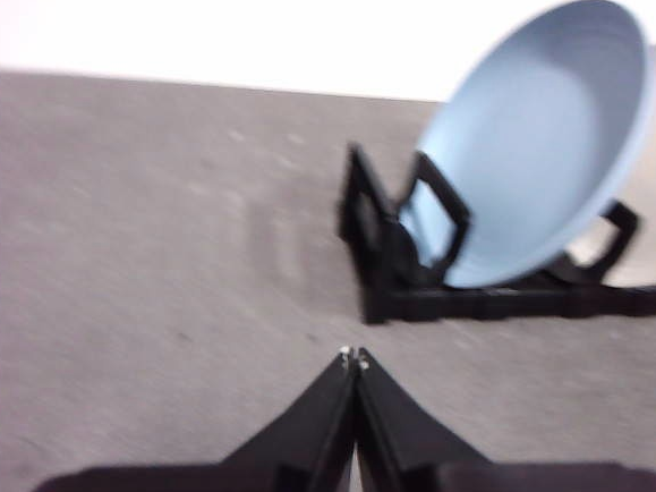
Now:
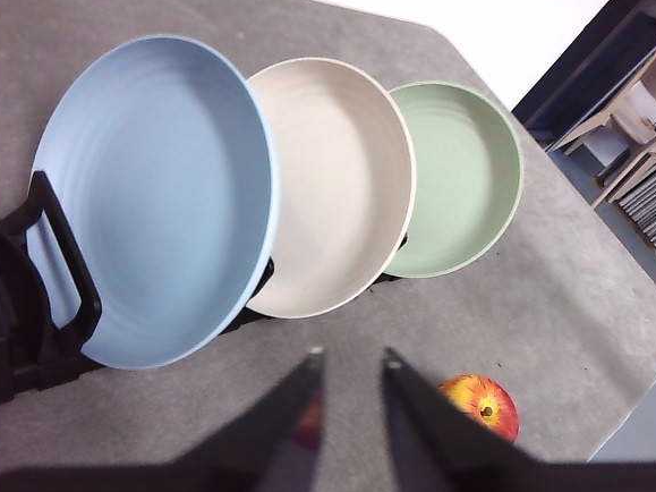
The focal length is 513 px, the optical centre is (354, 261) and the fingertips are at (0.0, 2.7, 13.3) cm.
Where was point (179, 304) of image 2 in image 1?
[536, 230]
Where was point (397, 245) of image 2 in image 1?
out of view
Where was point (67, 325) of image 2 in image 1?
[433, 265]
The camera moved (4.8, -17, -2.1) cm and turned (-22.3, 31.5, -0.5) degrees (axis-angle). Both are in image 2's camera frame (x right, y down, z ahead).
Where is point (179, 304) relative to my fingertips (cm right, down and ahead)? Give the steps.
In image 1: (536, 230)
Lens distortion: small
Without the rotation = (536, 230) rotated by (22.3, -31.5, 0.5) degrees = (246, 14)
Shift in y = 14 - 304 = -290 px
Pixels from centre = 14 - 261 = -247 px
Depth = (focal length · move down - pixels from centre · move ahead) / shift = (513 · (-17) - (-247) · (-2.1)) / (-290) = (-8721 - 518.7) / (-290) = -9239.7 / (-290) = 31.9 cm
Right of the camera = (x - centre x) · depth / focal length = (179 - 354) · 31.9 / 513 = -10.9 cm
Down from the camera = (y - centre y) · depth / focal length = (304 - 261) · 31.9 / 513 = 2.7 cm
Offset = (right, down, depth) - fingertips = (-10.9, 2.7, 31.9) - (0.0, 2.7, 13.3) = (-10.9, 0.0, 18.6) cm
Would the fingertips close on that exact spot? no
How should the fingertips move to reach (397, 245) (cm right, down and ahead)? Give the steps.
In image 1: out of view, so can't triangulate
Depth ≈ 35.5 cm
Right of the camera = (x - centre x) · depth / focal length = (397 - 354) · 35.5 / 513 = 3.0 cm
Down from the camera = (y - centre y) · depth / focal length = (245 - 261) · 35.5 / 513 = -1.1 cm
Offset = (right, down, depth) - fingertips = (3.0, -1.1, 35.5) - (0.0, 2.7, 13.3) = (3.0, -3.8, 22.2) cm
Would the fingertips close on that exact spot? no
